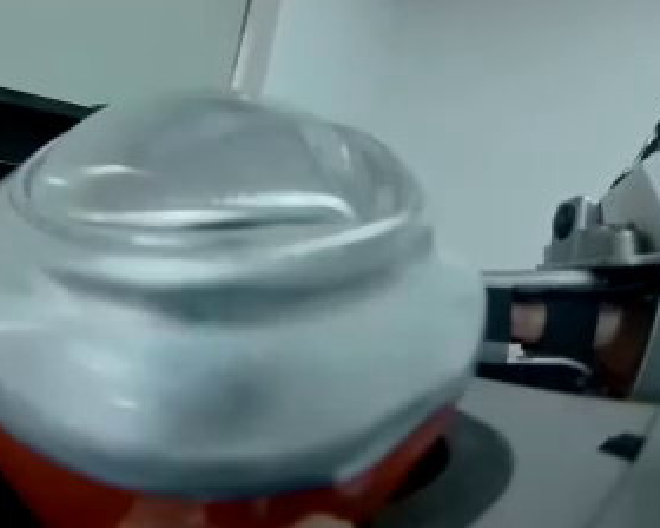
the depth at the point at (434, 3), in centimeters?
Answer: 211.4 centimeters
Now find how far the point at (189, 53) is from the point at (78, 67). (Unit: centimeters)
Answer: 52.2 centimeters
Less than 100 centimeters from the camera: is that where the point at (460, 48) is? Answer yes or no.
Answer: No
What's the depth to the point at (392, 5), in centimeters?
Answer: 208.9 centimeters
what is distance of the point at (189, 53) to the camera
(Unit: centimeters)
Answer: 129.9 centimeters
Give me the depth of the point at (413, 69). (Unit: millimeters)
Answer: 2231 millimeters
